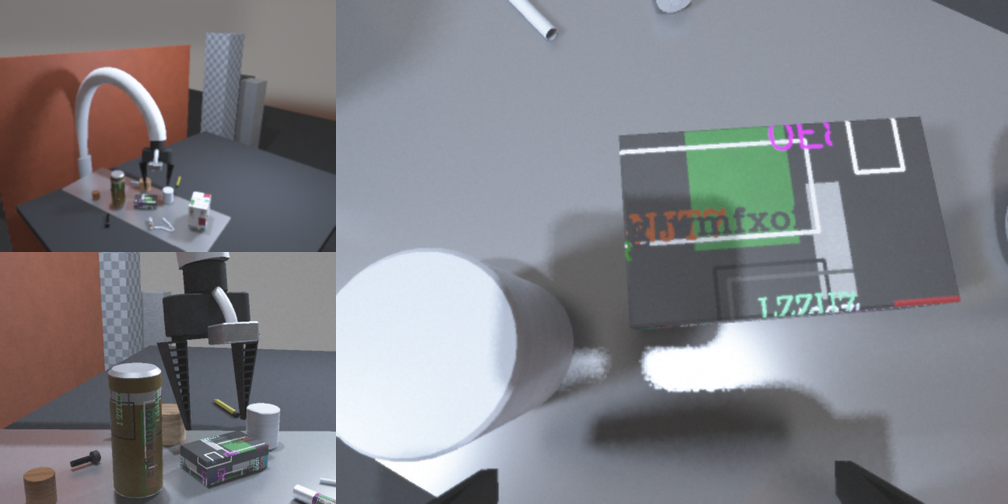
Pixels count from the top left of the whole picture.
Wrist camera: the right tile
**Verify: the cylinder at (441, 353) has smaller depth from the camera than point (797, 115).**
yes

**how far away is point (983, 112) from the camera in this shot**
It's 155 millimeters away.

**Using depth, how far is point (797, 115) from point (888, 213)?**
Around 57 millimeters.

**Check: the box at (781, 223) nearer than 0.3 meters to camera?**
yes

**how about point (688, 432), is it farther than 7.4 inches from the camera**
no

